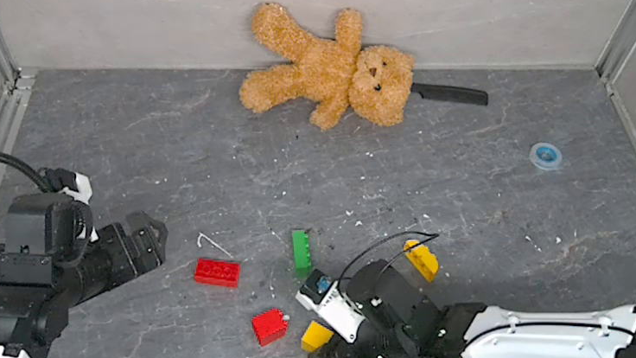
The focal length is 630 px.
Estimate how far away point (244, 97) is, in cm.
111.7
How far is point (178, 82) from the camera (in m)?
1.216
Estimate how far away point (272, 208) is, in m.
1.040
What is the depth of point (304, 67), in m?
1.144
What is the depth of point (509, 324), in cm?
60.3
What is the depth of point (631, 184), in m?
1.073
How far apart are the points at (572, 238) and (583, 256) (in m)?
0.032
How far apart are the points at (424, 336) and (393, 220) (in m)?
0.338
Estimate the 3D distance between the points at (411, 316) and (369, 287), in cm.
5.5
